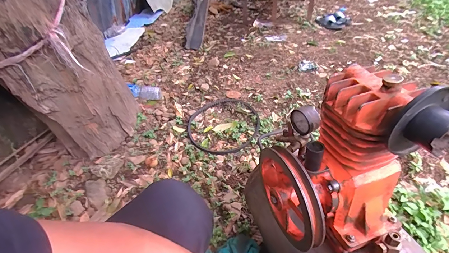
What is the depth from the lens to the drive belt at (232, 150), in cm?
106.1
